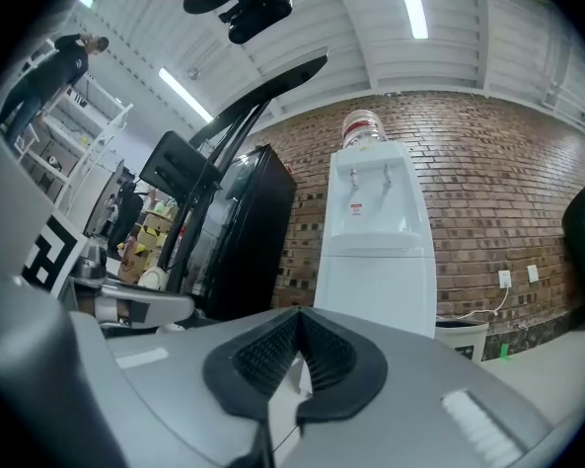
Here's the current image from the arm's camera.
- nearest pick (the surface at (327, 100), the dispenser at (373, 254)): dispenser at (373, 254)
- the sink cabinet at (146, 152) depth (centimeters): not in the image
- depth reading for the surface at (354, 273) (centimeters): 34
- the surface at (294, 97) or the surface at (419, 154) farther away: surface at (294, 97)
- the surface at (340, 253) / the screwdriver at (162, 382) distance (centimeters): not in the image
